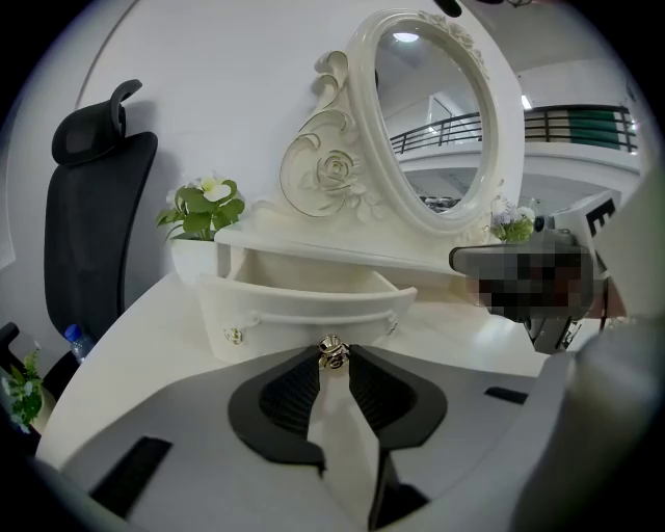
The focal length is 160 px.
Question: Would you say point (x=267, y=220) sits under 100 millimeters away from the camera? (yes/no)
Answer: No.

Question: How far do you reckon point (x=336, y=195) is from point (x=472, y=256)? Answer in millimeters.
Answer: I'd say 207 millimeters.

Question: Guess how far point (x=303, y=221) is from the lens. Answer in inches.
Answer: It's roughly 9.9 inches from the lens.

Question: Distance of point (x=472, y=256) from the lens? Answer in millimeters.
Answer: Roughly 117 millimeters.

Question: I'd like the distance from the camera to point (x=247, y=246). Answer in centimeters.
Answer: Approximately 12.6 centimeters.

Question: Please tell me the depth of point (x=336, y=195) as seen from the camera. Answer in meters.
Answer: 0.245 meters, roughly.

